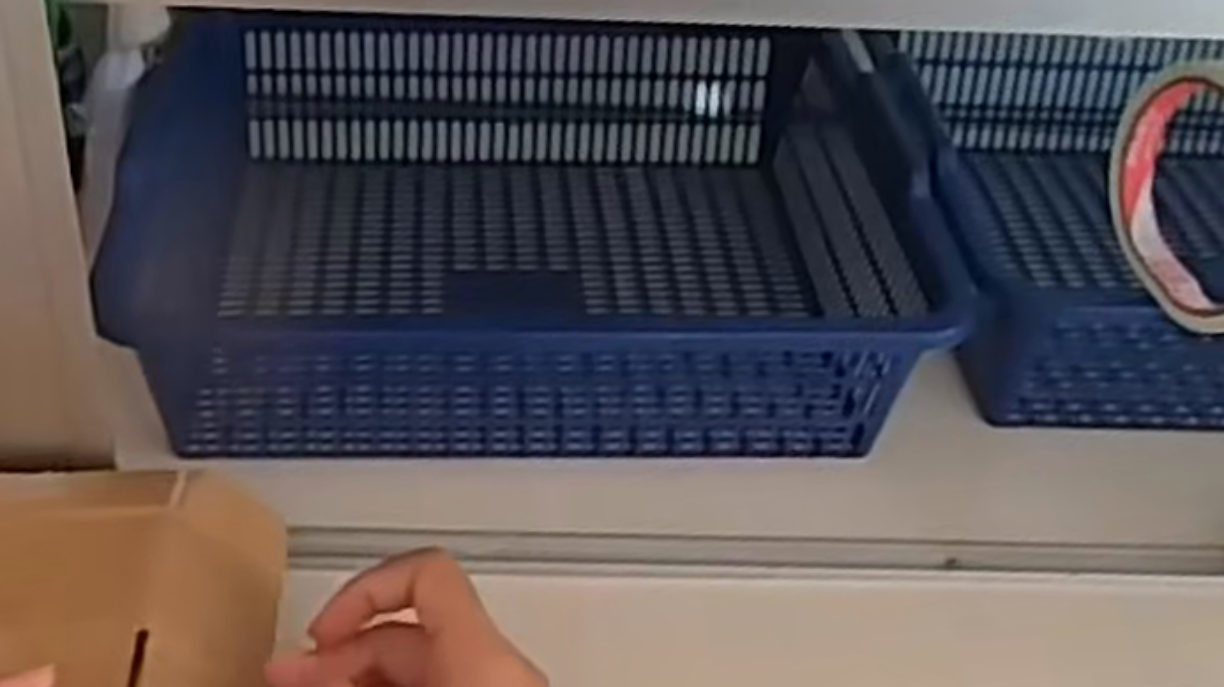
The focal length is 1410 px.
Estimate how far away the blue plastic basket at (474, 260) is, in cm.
67.0
